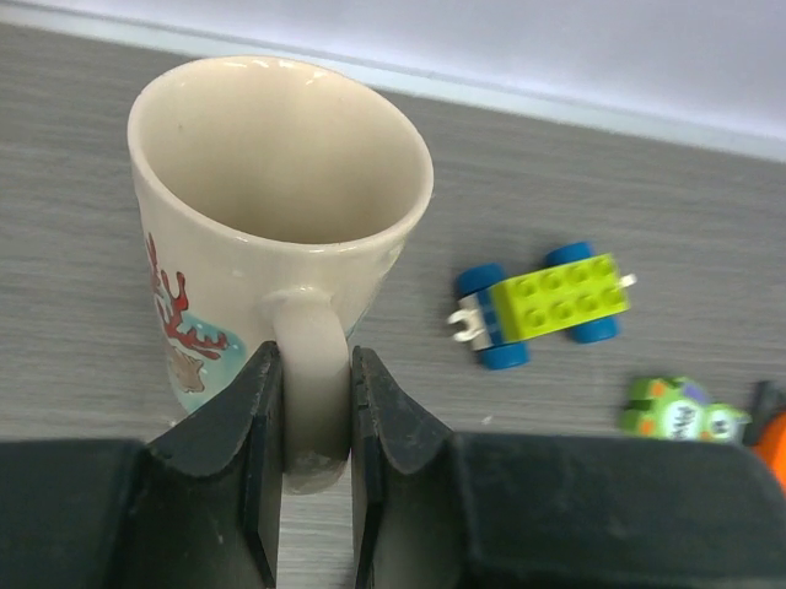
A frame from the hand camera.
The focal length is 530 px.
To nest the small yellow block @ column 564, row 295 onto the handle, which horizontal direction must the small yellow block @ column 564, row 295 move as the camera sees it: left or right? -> left
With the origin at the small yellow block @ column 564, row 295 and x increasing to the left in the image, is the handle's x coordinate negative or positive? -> positive
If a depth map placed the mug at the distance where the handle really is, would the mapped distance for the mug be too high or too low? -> too low
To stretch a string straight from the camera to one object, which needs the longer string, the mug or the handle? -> the mug
